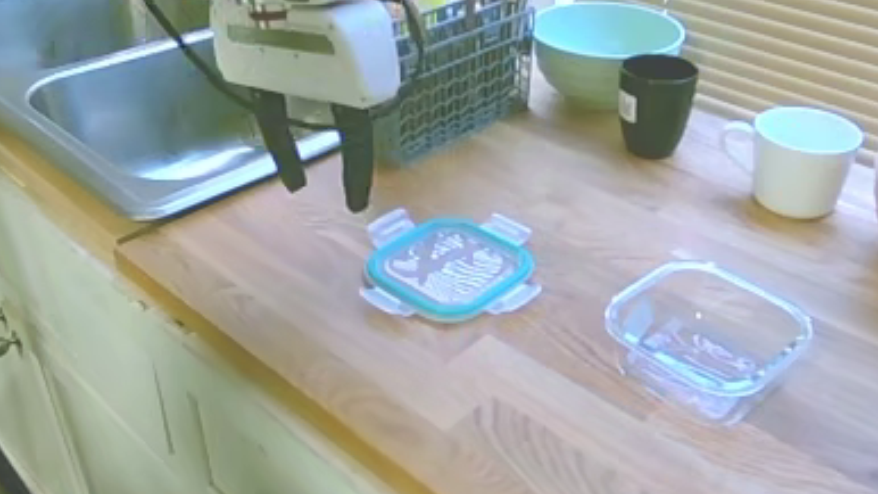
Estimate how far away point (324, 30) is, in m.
0.659
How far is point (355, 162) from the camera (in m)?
0.713
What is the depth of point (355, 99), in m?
0.660
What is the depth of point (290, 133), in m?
0.776
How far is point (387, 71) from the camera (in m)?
0.659
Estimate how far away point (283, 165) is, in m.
0.782
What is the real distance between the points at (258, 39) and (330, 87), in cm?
9.3
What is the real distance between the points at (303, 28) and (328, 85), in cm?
4.7
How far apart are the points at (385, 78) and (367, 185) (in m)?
0.110
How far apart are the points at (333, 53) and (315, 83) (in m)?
0.040
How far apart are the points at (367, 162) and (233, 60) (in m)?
0.152
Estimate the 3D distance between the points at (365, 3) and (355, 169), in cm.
13.7
